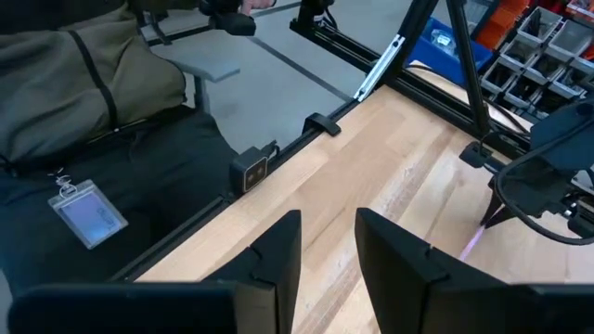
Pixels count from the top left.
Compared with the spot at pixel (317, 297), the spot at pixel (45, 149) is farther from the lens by 178mm.
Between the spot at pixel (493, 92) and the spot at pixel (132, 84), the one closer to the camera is the spot at pixel (132, 84).
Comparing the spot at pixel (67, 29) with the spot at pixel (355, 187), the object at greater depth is the spot at pixel (67, 29).
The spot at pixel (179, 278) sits 324mm from the camera.
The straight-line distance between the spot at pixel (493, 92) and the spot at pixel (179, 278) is 2142mm.
